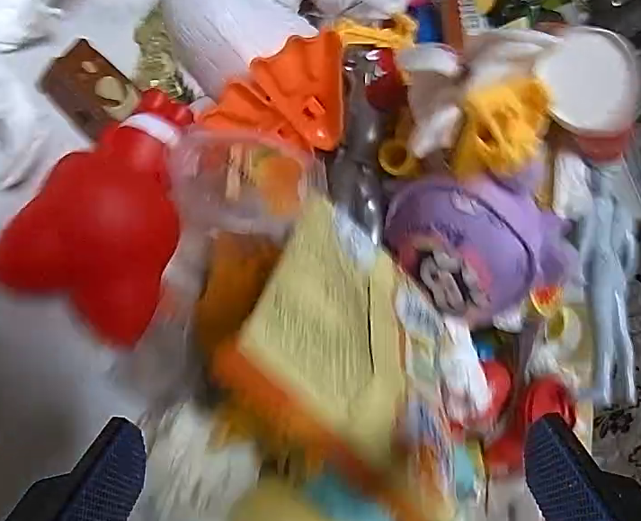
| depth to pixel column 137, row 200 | 151 millimetres |
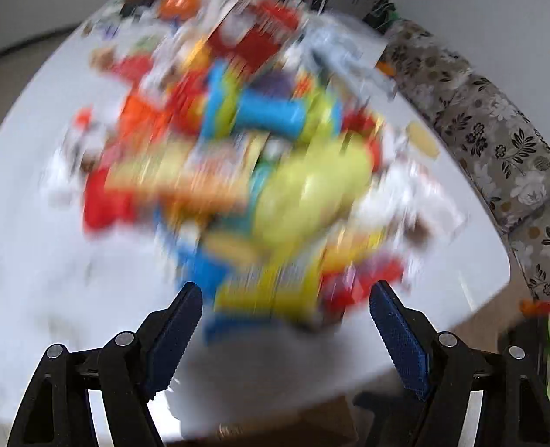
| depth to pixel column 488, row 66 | 962 millimetres |
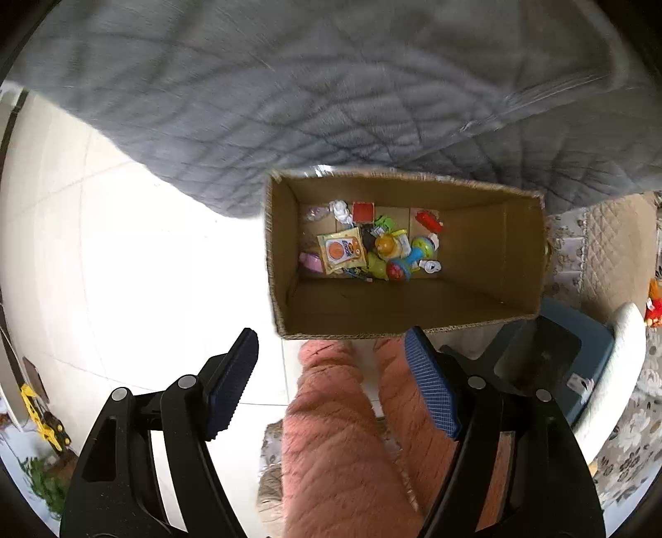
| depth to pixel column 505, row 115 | 131 millimetres |
